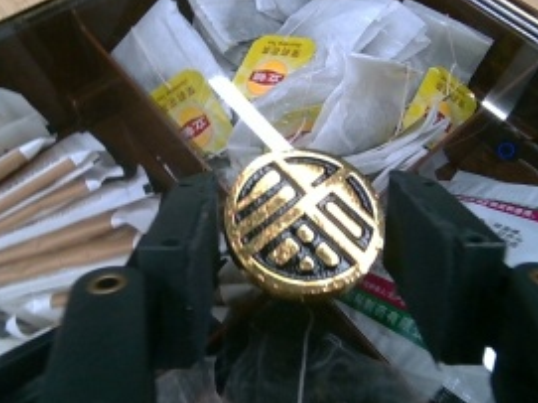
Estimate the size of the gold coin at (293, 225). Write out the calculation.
True span: about 3.2 cm
Endpoints: (225, 225), (382, 225)
Span in pixels = 382 - 225 = 157 px
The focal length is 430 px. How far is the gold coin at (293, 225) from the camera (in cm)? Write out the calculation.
Distance from the camera = focal length * true span / span in pixels = 430 * 3.2 / 157 = 8.8 cm
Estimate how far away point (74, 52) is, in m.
0.17
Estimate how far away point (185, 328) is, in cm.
7.2
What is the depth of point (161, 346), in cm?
7.3
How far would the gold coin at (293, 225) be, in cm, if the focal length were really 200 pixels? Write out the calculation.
Distance from the camera = focal length * true span / span in pixels = 200 * 3.2 / 157 = 4.1 cm
